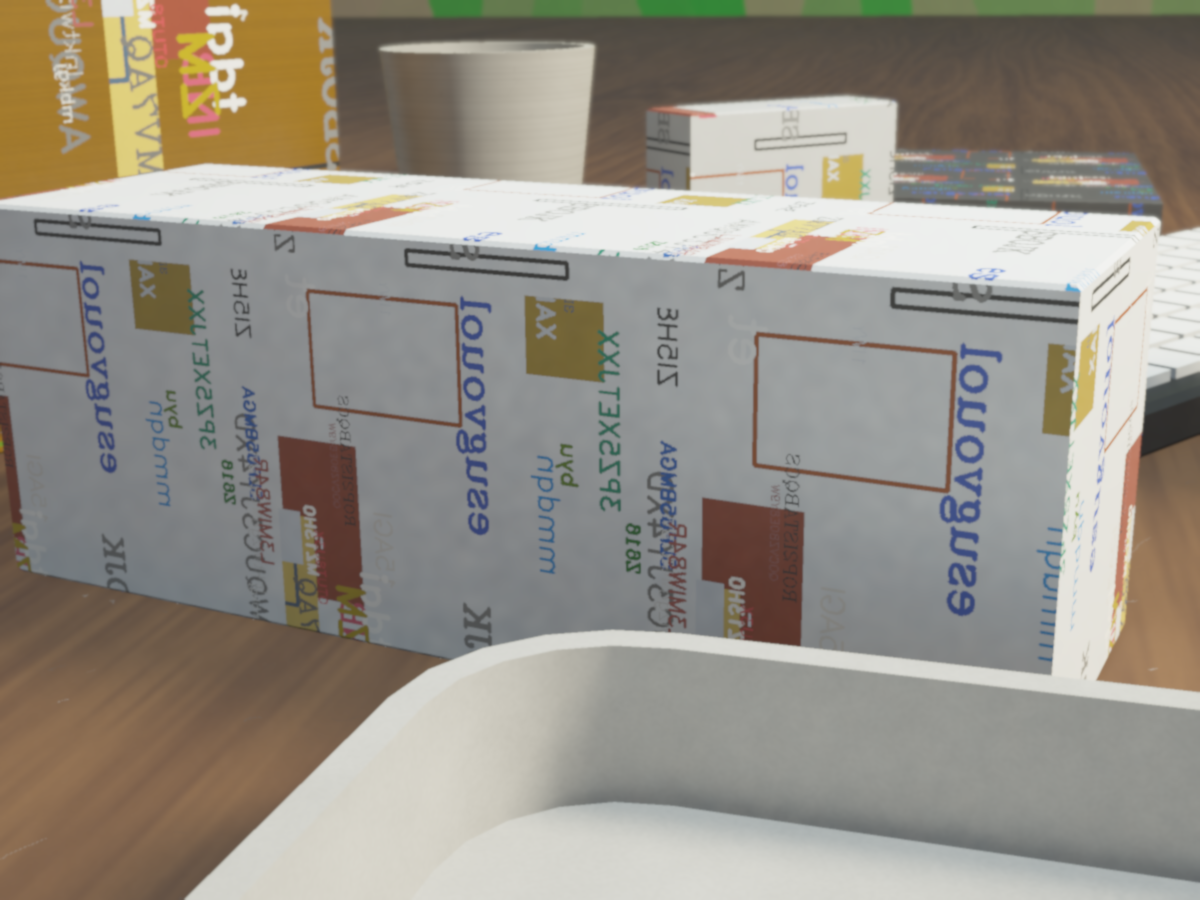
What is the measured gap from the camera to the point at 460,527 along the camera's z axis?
0.281 meters

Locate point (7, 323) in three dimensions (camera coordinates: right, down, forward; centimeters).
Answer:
(-11.6, -2.5, 31.8)

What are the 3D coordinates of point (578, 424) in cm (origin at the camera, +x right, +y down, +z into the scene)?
(-0.4, -0.4, 26.4)

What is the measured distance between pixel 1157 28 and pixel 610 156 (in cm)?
212.6

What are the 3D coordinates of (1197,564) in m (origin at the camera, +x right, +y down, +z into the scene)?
(0.122, 0.023, 0.332)

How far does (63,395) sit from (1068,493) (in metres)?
0.192

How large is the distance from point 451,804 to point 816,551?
0.229 ft

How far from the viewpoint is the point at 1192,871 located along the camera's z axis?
0.697ft

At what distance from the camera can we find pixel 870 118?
569mm

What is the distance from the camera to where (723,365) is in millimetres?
250

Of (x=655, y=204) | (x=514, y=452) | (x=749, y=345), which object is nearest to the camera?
(x=749, y=345)

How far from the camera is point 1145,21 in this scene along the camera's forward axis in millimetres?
3175

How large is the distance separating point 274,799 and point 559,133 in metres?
0.297

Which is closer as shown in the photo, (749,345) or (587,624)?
(749,345)

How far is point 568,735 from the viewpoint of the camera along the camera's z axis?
23.0 centimetres

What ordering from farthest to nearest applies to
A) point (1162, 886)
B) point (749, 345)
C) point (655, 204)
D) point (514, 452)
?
point (655, 204), point (514, 452), point (749, 345), point (1162, 886)

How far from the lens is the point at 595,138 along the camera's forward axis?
1156 millimetres

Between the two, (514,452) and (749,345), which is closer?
(749,345)

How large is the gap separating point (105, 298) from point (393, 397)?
0.065 metres

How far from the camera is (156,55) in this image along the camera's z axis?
1.427ft

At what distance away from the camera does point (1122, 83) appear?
1.610 meters

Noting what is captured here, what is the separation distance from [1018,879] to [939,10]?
12.109 feet
